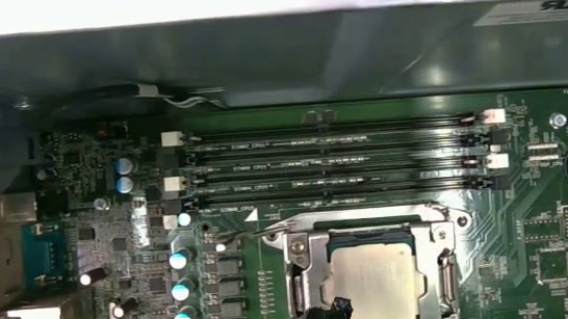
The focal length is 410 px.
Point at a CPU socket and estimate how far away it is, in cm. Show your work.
Pixel: (383, 258)
Opposite edges: (287, 290), (457, 277)
Span in pixels = √((457 - 287)² + (290 - 277)²) = 170 px
Real span ≈ 8.3 cm
Distance from the camera = focal length · real span / span in pixels = 410 · 8.3 / 170 = 20.0 cm
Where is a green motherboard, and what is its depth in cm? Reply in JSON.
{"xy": [171, 204], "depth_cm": 18.6}
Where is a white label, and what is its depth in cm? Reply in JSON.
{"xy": [557, 8], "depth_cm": 9.5}
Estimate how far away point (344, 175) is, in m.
0.204
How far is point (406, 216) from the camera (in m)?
0.202
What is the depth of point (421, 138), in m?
0.204
